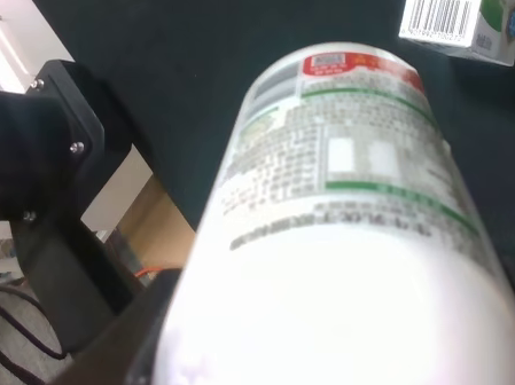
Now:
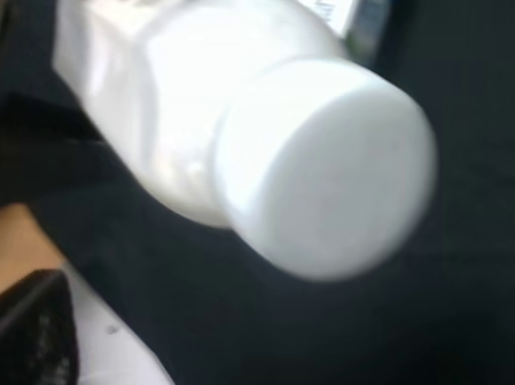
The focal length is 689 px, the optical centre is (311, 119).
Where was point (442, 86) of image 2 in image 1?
out of view
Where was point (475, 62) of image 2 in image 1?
out of view
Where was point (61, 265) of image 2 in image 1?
hidden
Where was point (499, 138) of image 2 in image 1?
out of view
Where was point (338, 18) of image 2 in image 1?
out of view
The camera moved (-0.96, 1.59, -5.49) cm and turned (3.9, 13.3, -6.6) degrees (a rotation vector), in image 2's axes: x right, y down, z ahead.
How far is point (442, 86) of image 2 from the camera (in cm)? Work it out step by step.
Match in image 1: out of view, so can't triangulate
Depth by eye ≈ 45.2 cm
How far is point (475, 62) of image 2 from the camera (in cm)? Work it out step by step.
Match in image 1: out of view, so can't triangulate
Depth by eye ≈ 44.9 cm
